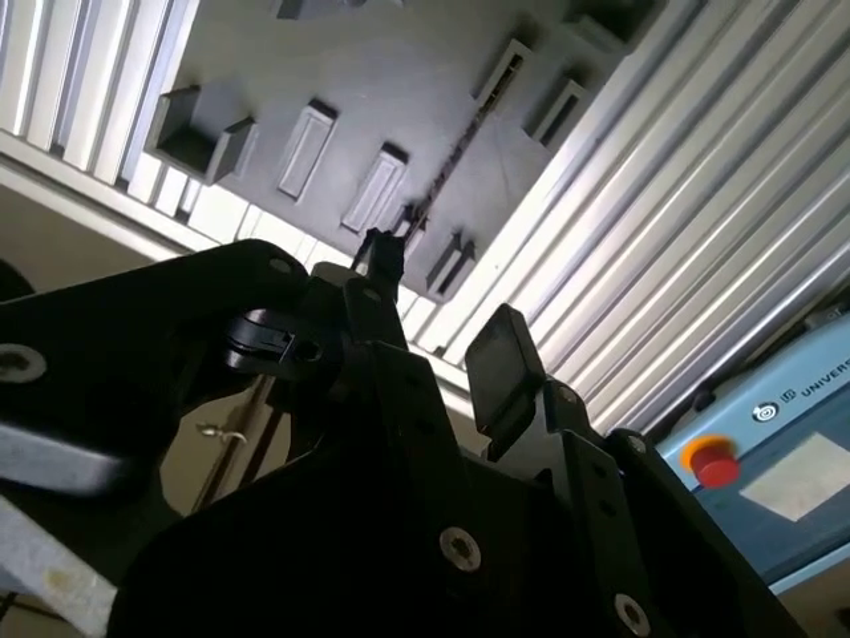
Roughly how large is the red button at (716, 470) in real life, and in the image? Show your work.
Actual span ~ 2.9 cm
Endpoints: (706, 447), (724, 486)
Span in pixels = sqrt((724 - 706)**2 + (486 - 447)**2) = 43 px
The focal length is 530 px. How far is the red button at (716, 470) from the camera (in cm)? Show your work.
Depth = focal length * actual span / span in pixels = 530 * 2.9 / 43 = 35.7 cm
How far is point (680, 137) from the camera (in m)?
0.31
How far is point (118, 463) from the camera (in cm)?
6.1
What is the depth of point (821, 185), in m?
0.32
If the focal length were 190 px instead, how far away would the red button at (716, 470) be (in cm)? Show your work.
Depth = focal length * actual span / span in pixels = 190 * 2.9 / 43 = 12.8 cm
